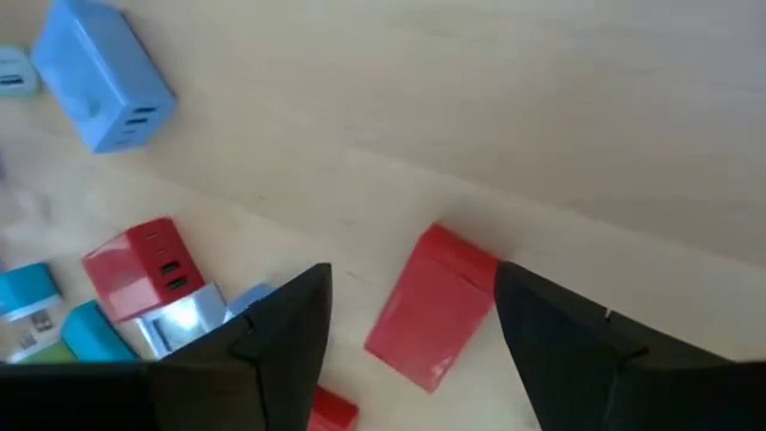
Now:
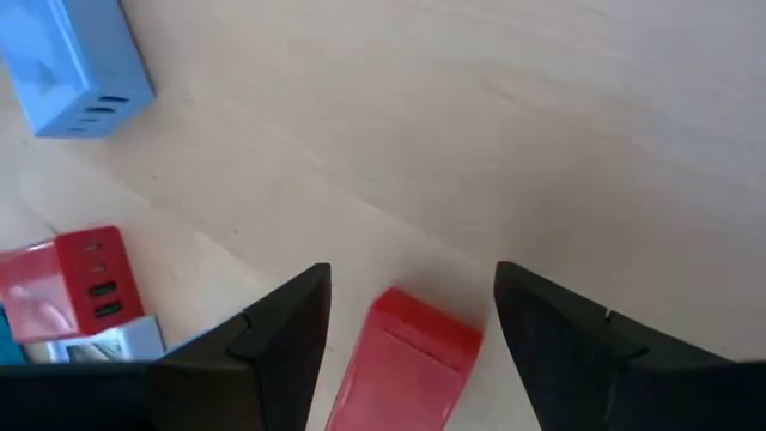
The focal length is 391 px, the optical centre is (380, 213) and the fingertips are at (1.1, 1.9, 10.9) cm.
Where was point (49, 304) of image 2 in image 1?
[131, 287]
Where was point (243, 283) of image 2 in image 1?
[284, 242]
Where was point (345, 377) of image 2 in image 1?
[387, 302]
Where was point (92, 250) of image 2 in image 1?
[152, 238]
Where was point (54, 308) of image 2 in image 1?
[136, 289]
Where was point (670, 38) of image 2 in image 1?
out of view
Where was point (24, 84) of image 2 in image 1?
[77, 111]
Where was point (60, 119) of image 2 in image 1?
[109, 135]
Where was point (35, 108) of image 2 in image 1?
[88, 130]
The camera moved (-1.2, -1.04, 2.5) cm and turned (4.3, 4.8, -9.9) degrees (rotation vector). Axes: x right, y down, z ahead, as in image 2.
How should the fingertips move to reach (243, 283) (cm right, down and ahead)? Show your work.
Same point in image 1: (284, 242)
Lens distortion: small
Without the rotation = (284, 242) rotated by (-4.3, -4.8, 9.9) degrees = (242, 252)
Parallax in y = 252 − 283 = -31 px
Pixels from centre = 252 − 213 = 39 px
Depth = (focal length × move down − pixels from centre × move ahead) / parallax = (391 × (-1.04) − 39 × 2.5) / (-31) = (-406.64 − 97.5) / (-31) = -504.14 / (-31) = 16.3 cm
Right of the camera = (x − centre x) × depth / focal length = (243 − 380) × 16.3 / 391 = -5.7 cm
Down from the camera = (y − centre y) × depth / focal length = (283 − 213) × 16.3 / 391 = 2.9 cm
From the fingertips = (right, down, depth) − fingertips = (-5.7, 2.9, 16.3) − (1.1, 1.9, 10.9) = (-6.8, 1.0, 5.4) cm
If I closed now, would that point be between the fingertips? no
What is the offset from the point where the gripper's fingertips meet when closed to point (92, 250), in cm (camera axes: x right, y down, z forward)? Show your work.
Same point in image 1: (152, 238)
Lens distortion: small
Without the rotation = (152, 238) rotated by (-4.3, -4.8, 9.9) degrees = (101, 225)
Parallax in y = 225 − 250 = -25 px
Pixels from centre = 225 − 213 = 12 px
Depth = (focal length × move down − pixels from centre × move ahead) / parallax = (391 × (-1.04) − 12 × 2.5) / (-25) = (-406.64 − 30) / (-25) = -436.64 / (-25) = 17.5 cm
Right of the camera ≈ -13.1 cm
Down from the camera ≈ 1.7 cm
From the fingertips = (right, down, depth) − fingertips = (-13.1, 1.7, 17.5) − (1.1, 1.9, 10.9) = (-14.2, -0.2, 6.6) cm
If I closed now, would that point be between the fingertips? no
